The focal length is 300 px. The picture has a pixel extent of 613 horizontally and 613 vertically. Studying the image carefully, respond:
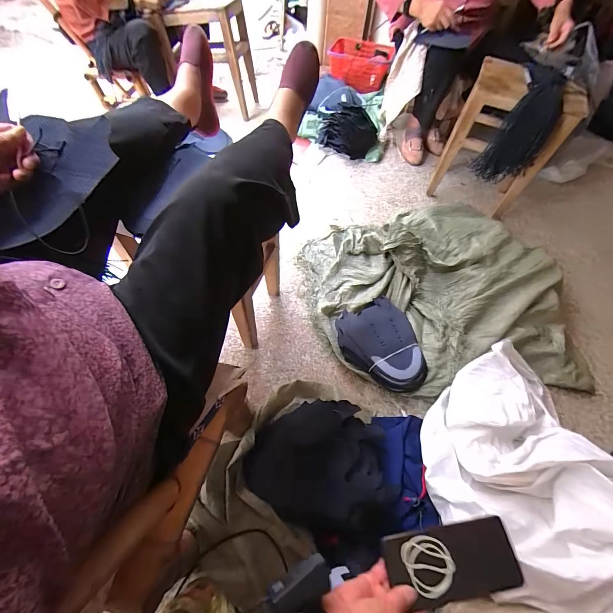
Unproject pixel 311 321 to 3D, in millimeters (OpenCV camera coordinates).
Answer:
(15, 46, 926)

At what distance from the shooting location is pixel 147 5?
4.714ft

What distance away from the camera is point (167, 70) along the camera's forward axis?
1429mm

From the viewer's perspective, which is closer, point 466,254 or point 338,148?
point 466,254

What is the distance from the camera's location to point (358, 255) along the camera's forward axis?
1066mm

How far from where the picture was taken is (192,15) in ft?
4.707

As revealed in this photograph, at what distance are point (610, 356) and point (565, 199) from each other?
2.413ft

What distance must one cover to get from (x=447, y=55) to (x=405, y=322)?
3.026ft

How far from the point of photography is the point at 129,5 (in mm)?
1306

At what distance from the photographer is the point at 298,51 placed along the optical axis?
0.645m

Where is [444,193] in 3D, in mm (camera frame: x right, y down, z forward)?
(592, -484, 1292)

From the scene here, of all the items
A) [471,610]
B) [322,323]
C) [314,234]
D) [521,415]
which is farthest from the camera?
[314,234]

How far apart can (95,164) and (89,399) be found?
1.342ft

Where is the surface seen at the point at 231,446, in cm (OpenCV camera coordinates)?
(-17.2, 32.2, 69.5)

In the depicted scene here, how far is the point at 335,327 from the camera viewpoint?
0.928 m

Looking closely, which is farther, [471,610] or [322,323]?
[322,323]

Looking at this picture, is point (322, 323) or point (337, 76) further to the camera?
point (337, 76)

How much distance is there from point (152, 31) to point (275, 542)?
1.946 meters

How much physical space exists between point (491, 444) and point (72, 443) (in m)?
0.816

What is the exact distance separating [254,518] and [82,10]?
6.707ft

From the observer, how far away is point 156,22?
1.423 m

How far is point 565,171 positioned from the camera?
4.411ft

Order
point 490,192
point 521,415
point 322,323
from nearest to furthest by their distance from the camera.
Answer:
point 521,415 < point 322,323 < point 490,192
